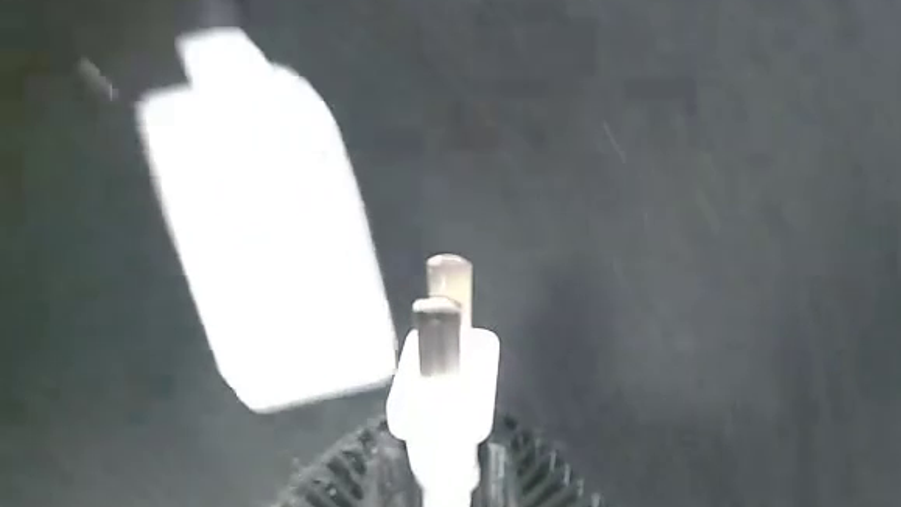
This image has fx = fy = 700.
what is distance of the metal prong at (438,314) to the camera 11.5 cm
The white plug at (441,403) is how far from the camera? 11.8 cm
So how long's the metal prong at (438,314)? 1.3 cm
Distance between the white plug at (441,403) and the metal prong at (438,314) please 1.5 cm
